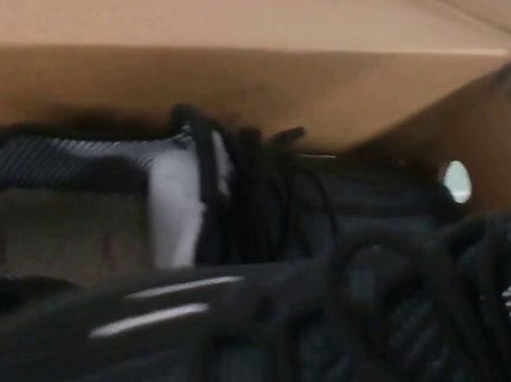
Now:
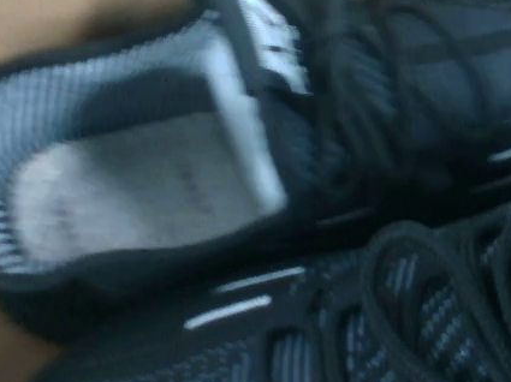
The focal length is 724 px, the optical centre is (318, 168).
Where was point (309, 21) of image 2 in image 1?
[244, 162]
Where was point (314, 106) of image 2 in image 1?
[231, 219]
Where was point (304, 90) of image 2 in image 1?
[228, 207]
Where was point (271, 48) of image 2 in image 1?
[220, 176]
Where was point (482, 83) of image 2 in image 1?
[341, 235]
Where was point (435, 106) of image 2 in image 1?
[307, 242]
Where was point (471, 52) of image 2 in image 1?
[339, 212]
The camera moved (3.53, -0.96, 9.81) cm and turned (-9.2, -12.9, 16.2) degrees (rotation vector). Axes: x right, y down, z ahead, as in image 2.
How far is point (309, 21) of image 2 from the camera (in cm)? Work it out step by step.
Match in image 1: (244, 162)
Lens distortion: small
With the camera's turn undone = (244, 162) rotated by (9.2, 12.9, -16.2) degrees = (391, 44)
Disparity in x = 391 - 309 = 82 px
Pixels from centre = 391 - 318 = 73 px
Depth = (focal length × move right - pixels from centre × move ahead) / disparity = (724 × 3.53 - 73 × 9.81) / 82 = (2555.72 - 716.13) / 82 = 1839.59 / 82 = 22.4 cm
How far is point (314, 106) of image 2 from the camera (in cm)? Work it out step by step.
Match in image 1: (231, 219)
Lens distortion: small
With the camera's turn undone = (231, 219) rotated by (9.2, 12.9, -16.2) degrees = (394, 103)
Disparity in x = 394 - 314 = 80 px
Pixels from centre = 394 - 318 = 76 px
Depth = (focal length × move right - pixels from centre × move ahead) / disparity = (724 × 3.53 - 76 × 9.81) / 80 = (2555.72 - 745.56) / 80 = 1810.16 / 80 = 22.6 cm
